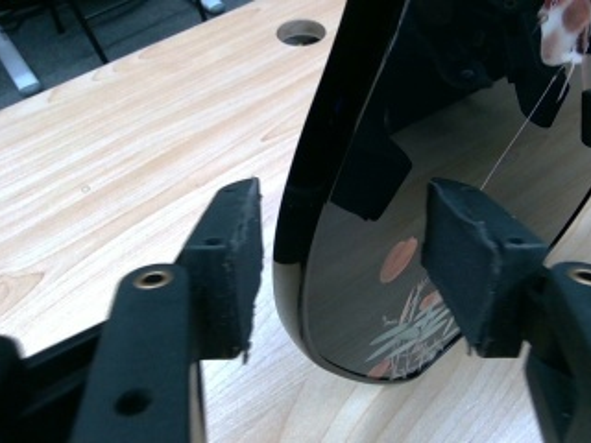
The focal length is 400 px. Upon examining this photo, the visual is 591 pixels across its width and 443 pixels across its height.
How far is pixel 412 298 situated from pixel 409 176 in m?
0.063

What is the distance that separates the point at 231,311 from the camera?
7.9 cm

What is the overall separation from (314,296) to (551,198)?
0.472ft

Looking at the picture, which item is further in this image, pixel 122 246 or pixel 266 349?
pixel 122 246

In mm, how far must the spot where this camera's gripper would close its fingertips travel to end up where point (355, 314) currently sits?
42

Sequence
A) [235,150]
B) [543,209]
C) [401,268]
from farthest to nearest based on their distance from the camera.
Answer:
[235,150], [543,209], [401,268]

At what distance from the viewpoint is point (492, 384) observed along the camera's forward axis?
0.199 metres

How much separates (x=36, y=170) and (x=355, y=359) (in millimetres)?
278

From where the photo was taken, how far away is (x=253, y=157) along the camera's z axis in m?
0.302

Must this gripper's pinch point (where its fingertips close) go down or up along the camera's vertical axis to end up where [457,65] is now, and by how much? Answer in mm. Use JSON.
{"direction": "up", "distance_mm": 32}

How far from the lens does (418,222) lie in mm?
118

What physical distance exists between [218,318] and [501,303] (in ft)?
0.179

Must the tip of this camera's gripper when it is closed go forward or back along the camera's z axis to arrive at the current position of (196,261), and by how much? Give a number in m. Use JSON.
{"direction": "back", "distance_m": 0.029}

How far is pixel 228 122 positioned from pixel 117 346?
285 millimetres

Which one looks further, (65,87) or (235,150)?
(65,87)

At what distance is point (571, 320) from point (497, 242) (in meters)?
0.019

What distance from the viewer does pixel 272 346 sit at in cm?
21.9

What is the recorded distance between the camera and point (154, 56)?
1.265 ft

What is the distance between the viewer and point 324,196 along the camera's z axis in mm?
92

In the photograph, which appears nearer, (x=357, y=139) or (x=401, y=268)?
(x=357, y=139)

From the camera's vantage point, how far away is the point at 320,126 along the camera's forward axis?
0.294ft

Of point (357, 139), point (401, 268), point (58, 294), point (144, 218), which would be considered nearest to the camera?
point (357, 139)

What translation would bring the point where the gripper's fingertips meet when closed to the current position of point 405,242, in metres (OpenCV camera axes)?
(0.023, 0.011, 0.013)

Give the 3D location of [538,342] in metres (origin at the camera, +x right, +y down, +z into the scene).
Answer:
(0.044, 0.022, 0.069)

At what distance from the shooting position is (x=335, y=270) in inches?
4.16

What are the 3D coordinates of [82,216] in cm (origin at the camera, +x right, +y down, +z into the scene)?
(-14.4, -0.3, 27.8)

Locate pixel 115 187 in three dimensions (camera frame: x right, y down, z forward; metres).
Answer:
(-0.128, -0.024, 0.292)
